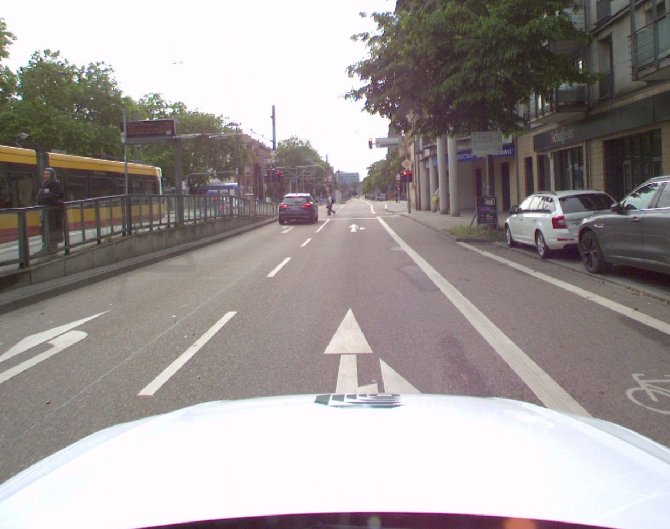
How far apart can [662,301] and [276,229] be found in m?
18.3

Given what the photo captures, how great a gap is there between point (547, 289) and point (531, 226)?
4670mm

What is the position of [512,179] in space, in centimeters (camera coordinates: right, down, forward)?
(1025, -483, 2945)

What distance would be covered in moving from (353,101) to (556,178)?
1098 centimetres

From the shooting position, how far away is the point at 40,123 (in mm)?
49974

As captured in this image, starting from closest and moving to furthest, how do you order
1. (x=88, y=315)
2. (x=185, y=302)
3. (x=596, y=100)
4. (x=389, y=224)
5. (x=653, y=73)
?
1. (x=88, y=315)
2. (x=185, y=302)
3. (x=653, y=73)
4. (x=596, y=100)
5. (x=389, y=224)

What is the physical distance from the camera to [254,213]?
27.4 m

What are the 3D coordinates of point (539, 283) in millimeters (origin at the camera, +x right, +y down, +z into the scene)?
(3324, 279, 8492)

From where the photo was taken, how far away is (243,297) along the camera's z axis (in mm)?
7982

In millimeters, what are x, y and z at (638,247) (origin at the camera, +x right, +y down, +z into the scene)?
(4596, -268, 7799)

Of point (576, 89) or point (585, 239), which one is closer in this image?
point (585, 239)

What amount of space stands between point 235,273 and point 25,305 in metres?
3.79

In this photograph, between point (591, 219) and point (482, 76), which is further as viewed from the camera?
point (482, 76)

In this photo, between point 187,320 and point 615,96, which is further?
point 615,96

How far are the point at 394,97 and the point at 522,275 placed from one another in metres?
9.29

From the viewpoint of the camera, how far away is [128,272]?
10.8 m

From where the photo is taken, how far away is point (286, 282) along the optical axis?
9252 mm

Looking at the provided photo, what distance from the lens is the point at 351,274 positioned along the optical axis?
33.0 feet

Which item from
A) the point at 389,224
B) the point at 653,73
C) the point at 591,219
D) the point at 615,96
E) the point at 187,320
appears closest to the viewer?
the point at 187,320

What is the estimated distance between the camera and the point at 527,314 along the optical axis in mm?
6418

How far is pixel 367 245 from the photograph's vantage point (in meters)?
15.9

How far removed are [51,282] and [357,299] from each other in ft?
16.7

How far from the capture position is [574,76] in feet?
56.3
